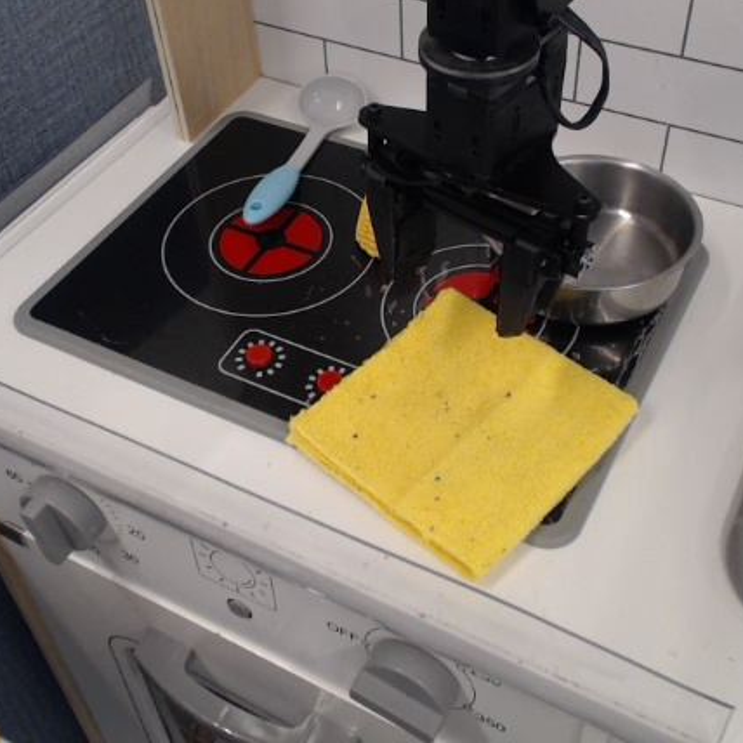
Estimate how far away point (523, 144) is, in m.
0.373
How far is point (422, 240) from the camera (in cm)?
43.0
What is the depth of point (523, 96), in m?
0.357
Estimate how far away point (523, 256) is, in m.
0.368
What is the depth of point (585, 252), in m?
0.368
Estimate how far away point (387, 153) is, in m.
0.399
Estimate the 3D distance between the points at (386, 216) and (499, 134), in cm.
6.7
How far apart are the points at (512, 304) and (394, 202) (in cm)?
6.0
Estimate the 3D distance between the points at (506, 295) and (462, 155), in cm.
5.5
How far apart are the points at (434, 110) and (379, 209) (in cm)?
5.7
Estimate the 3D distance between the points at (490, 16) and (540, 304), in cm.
12.5
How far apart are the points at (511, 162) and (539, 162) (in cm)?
1.0
